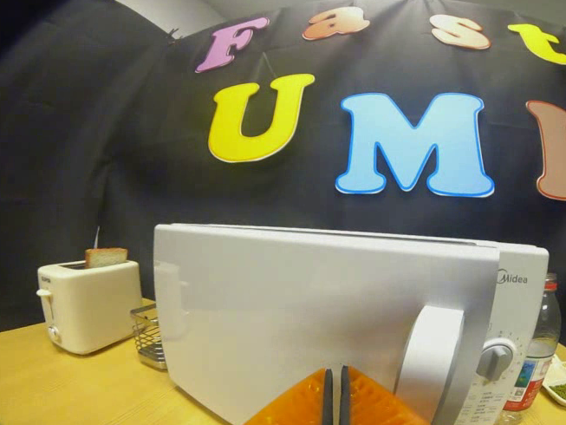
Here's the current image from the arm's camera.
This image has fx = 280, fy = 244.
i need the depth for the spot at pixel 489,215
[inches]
around 18.6 inches
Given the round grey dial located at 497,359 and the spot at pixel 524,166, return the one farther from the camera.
the spot at pixel 524,166
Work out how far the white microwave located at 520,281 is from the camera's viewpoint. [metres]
around 0.162 metres
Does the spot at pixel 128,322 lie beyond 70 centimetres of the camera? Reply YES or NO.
NO
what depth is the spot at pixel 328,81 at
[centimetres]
around 67.0 centimetres
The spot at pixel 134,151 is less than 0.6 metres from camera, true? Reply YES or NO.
NO
